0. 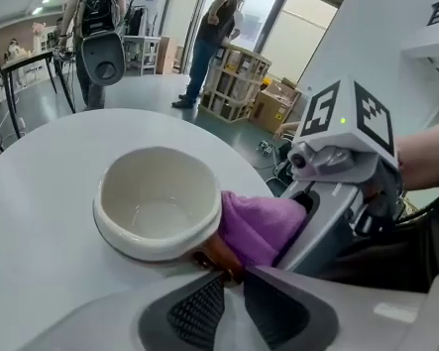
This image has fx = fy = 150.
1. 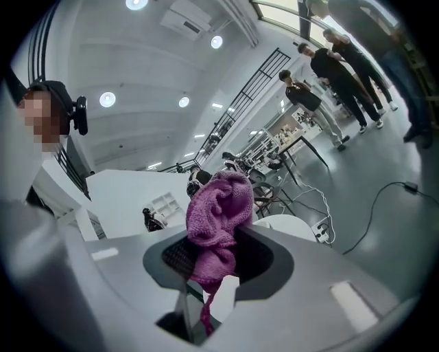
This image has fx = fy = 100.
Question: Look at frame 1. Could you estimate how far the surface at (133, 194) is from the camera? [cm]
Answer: Around 259.0 cm

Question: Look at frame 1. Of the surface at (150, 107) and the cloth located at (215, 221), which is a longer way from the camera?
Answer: The surface at (150, 107)

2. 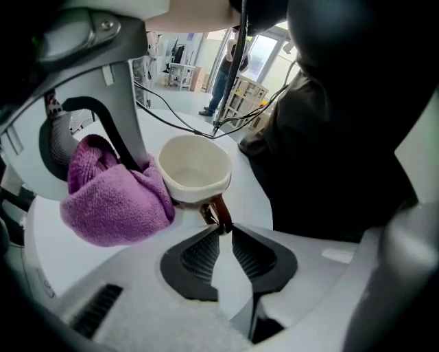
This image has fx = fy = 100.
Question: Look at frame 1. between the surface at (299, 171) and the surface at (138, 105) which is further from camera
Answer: The surface at (138, 105)

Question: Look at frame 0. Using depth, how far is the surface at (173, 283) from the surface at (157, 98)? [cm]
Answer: Around 248.9 cm

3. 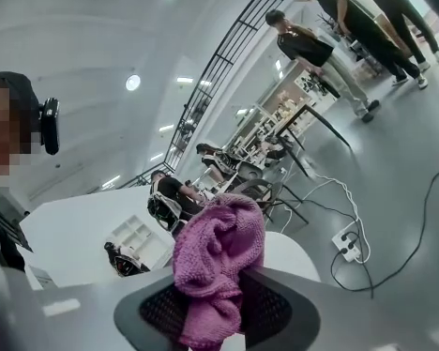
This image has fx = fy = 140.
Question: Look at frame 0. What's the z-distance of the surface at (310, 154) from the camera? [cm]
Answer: Around 12.4 cm

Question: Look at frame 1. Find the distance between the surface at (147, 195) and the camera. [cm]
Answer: Around 285.8 cm

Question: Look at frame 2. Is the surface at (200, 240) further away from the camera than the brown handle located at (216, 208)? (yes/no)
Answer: No

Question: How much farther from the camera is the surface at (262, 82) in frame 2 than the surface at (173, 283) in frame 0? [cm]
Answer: 240.2 cm

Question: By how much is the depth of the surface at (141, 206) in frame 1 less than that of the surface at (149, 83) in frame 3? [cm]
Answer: 154.7 cm

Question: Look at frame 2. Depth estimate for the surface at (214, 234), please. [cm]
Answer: Around 8.8 cm

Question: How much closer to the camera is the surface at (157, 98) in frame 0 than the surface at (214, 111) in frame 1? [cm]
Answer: 291.0 cm

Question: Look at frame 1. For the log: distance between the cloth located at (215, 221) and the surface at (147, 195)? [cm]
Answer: Around 363.3 cm

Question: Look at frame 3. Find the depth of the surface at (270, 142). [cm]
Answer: Around 384.6 cm

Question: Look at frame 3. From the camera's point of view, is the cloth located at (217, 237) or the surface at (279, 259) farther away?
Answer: The surface at (279, 259)

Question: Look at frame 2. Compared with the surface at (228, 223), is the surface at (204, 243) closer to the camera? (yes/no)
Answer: Yes

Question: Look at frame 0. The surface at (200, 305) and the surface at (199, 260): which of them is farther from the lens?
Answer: The surface at (199, 260)

